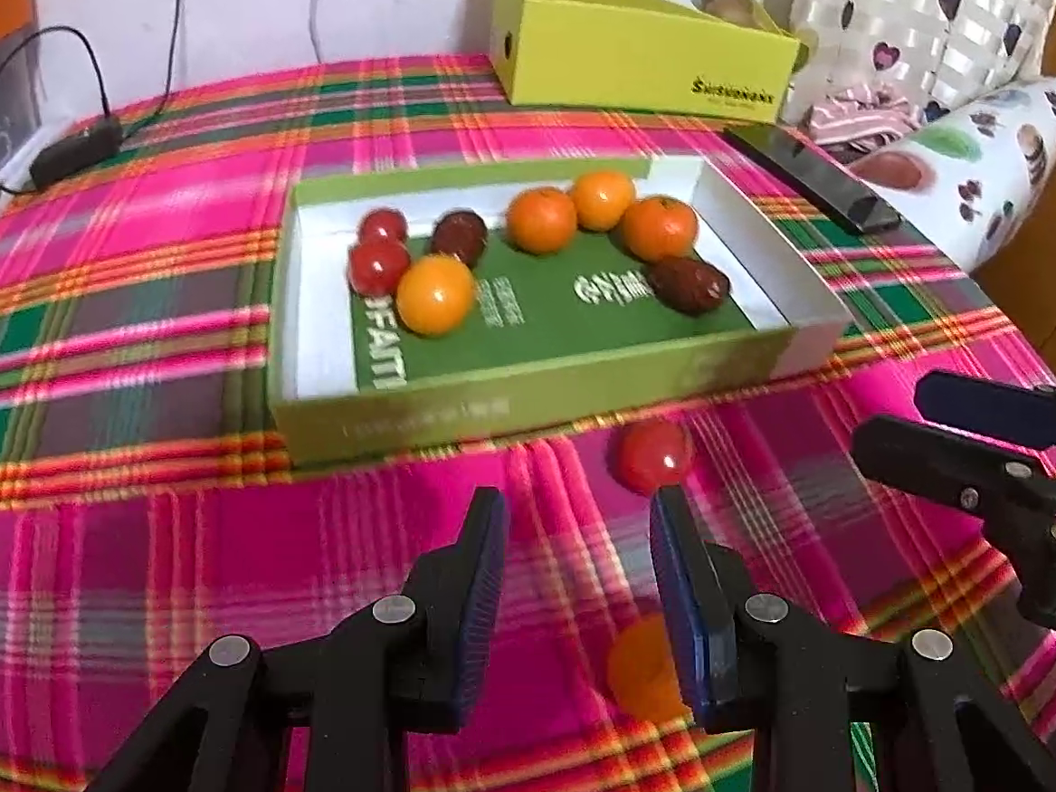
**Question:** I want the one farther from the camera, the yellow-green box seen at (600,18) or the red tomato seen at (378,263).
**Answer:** The yellow-green box, it's more distant.

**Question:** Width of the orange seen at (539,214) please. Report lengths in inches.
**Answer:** The orange seen at (539,214): about 1.4 inches.

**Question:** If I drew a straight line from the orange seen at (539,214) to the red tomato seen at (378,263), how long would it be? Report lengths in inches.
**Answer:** Looks like 3.2 inches.

